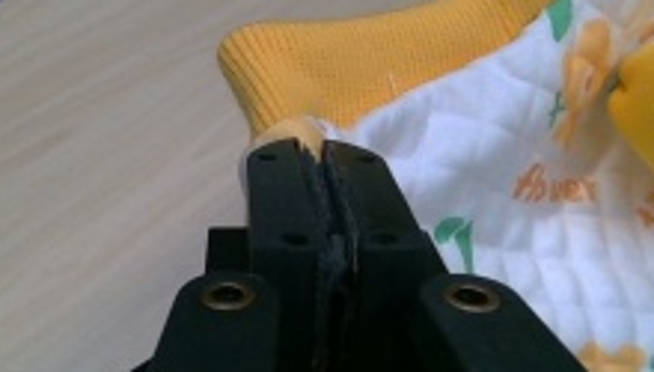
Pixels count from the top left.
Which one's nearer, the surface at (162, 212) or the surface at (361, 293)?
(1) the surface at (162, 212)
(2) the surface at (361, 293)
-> (2)
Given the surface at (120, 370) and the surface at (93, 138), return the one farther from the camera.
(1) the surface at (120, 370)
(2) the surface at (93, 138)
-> (2)
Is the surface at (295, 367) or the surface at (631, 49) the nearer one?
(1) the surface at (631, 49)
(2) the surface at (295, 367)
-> (2)
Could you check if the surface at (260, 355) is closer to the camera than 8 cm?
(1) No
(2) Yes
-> (2)
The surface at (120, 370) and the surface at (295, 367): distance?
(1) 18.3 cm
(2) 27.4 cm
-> (1)
